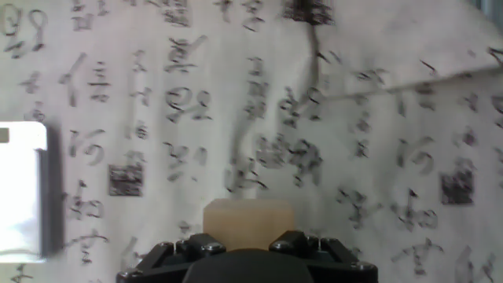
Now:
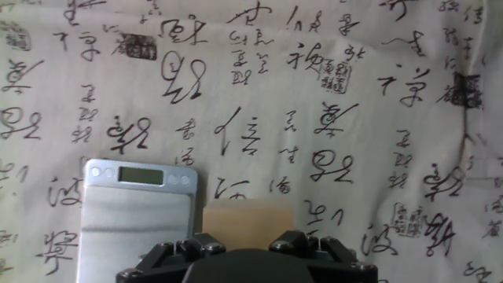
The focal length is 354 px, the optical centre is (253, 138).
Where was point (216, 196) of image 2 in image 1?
[72, 151]
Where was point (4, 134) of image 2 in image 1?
out of view
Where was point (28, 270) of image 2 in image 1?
out of view
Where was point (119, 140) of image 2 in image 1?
out of view
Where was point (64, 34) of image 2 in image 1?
out of view
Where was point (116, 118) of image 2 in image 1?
out of view
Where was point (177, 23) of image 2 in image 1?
out of view
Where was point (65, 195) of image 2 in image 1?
out of view
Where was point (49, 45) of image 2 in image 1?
out of view
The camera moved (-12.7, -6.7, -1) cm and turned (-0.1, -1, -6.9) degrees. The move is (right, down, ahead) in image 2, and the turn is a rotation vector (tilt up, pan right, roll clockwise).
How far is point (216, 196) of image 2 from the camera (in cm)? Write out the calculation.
Same point in image 1: (72, 151)
Lens distortion: small
Corrected for the turn = (72, 151) rotated by (0.1, 1, 6.9) degrees = (80, 129)
Parallax in x = 80 - 216 = -136 px
Pixels from centre = 80 - 253 = -173 px
Depth = (focal length * move right - pixels from centre * move ahead) / parallax = (354 * (-12.7) - (-173) * (-1)) / (-136) = (-4495.8 - 173) / (-136) = -4668.8 / (-136) = 34.3 cm
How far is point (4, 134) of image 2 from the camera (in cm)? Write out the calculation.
Same point in image 1: out of view, so can't triangulate
Depth ~ 34.7 cm
